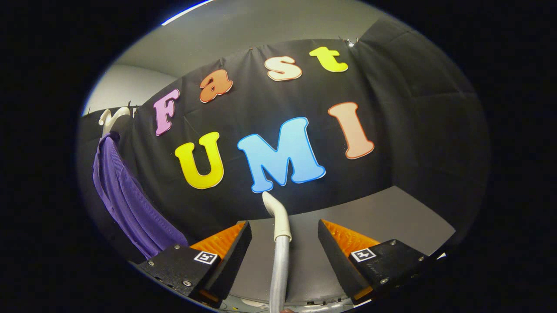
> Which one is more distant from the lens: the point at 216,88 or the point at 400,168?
The point at 216,88.
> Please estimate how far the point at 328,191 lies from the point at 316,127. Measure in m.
Roughly 0.329 m in a straight line.
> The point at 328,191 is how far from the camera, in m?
Estimated at 0.605 m.
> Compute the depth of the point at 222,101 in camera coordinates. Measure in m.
Depth: 0.639 m.
